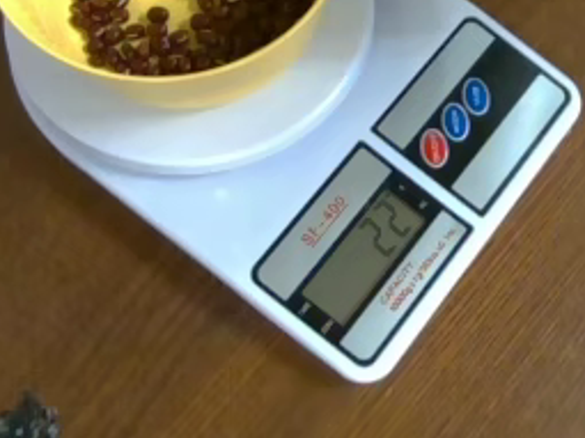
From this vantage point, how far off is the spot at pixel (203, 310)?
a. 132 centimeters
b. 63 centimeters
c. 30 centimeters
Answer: c
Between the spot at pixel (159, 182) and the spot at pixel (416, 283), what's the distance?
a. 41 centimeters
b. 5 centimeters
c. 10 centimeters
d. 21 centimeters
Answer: c
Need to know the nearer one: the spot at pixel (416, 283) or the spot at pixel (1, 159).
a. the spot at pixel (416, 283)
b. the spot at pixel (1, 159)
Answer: a
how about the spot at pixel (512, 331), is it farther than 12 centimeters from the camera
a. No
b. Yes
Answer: b
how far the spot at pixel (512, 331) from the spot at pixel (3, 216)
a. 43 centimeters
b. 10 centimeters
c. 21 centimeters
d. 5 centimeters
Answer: c
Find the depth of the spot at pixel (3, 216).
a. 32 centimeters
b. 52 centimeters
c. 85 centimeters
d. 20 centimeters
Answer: a
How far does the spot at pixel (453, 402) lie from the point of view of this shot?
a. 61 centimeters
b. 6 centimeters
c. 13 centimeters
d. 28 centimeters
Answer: d
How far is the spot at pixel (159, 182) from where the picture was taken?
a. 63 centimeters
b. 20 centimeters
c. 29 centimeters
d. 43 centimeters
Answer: c
